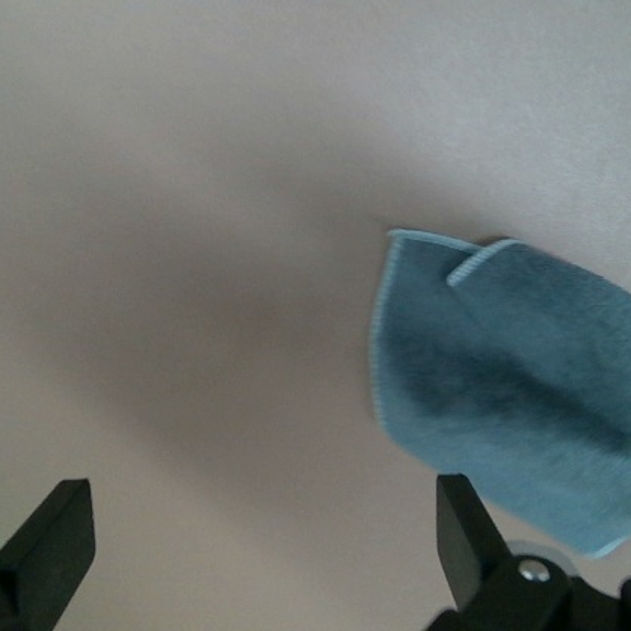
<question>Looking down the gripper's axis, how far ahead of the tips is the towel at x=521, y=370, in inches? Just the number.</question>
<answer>5.8</answer>
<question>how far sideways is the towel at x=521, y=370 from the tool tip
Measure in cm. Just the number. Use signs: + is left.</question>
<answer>-12.8</answer>
